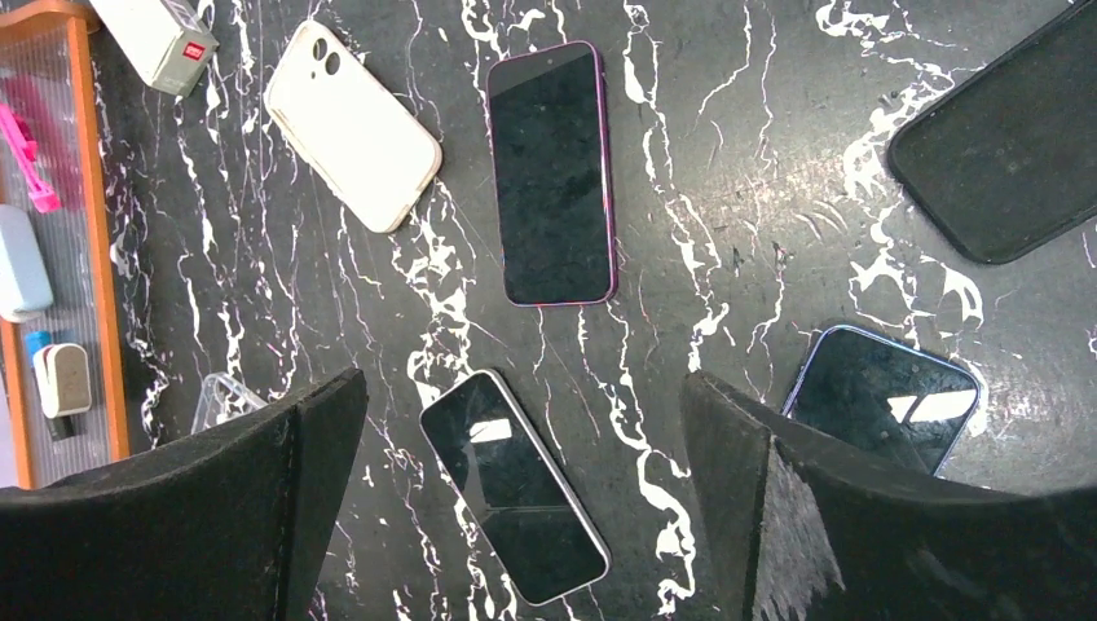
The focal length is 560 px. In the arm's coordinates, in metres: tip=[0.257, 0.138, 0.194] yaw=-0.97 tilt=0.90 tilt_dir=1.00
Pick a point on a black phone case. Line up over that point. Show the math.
Black phone case: pixel (1003, 144)
Where the gripper would land: (674, 328)
Offset right in the picture ≈ 0.144 m
Offset up in the picture ≈ 0.085 m
Picture right, in the arm's axes = (cos(yaw), sin(yaw)) = (cos(-0.97), sin(-0.97)) = (0.565, -0.825)
Picture up, in the arm's axes = (-sin(yaw), cos(yaw)) = (0.825, 0.565)
Move = offset right × picture right + offset up × picture up = 0.144 × (0.565, -0.825) + 0.085 × (0.825, 0.565) = (0.151, -0.071) m
New position = tip + move = (0.257, 0.138) + (0.151, -0.071) = (0.408, 0.067) m
Distance to move = √(0.151² + (-0.071)²) = 0.167 m
Lined up before the move (within 0.02 m)? 0.167 ≥ 0.02, so no
